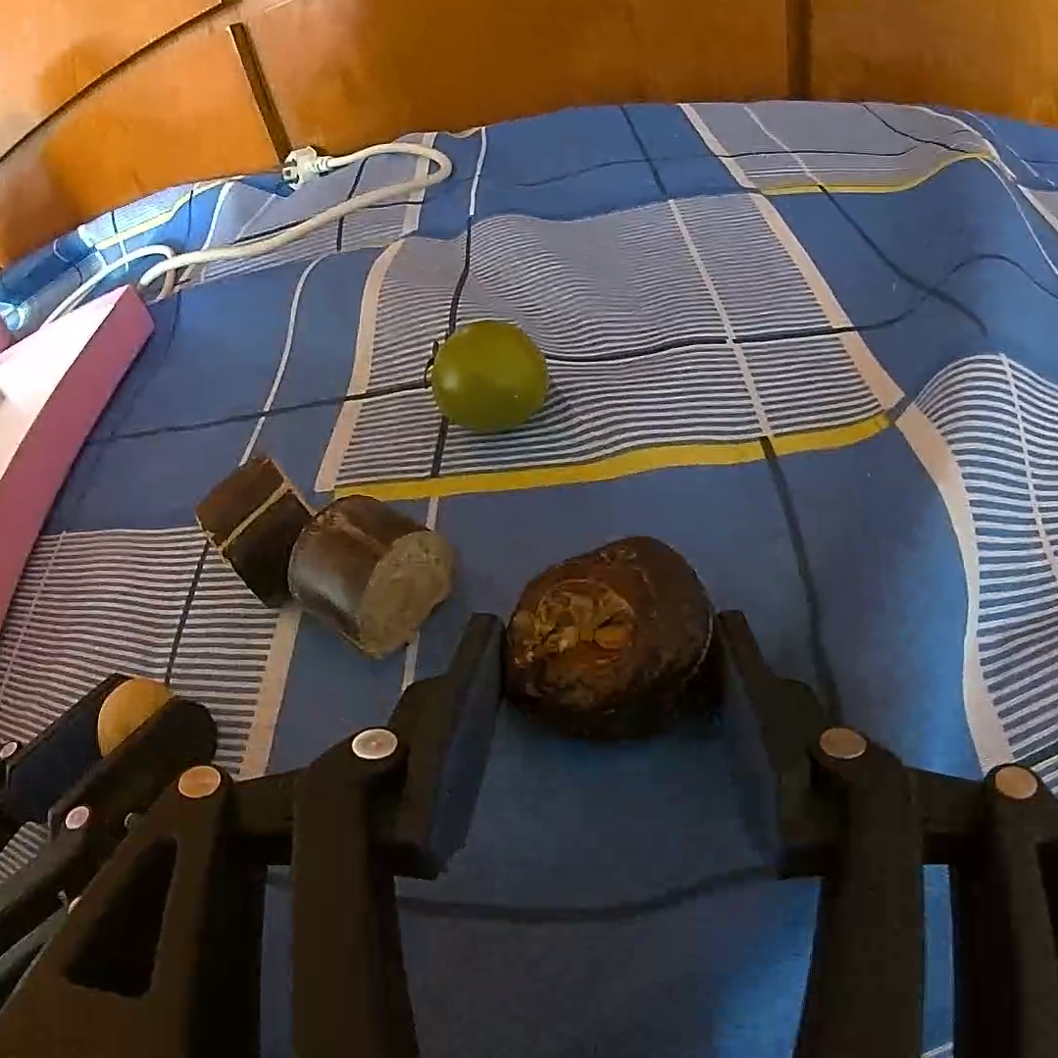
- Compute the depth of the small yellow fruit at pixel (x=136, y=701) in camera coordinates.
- 10.5 cm
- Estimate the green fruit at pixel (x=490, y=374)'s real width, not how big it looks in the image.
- 3.2 cm
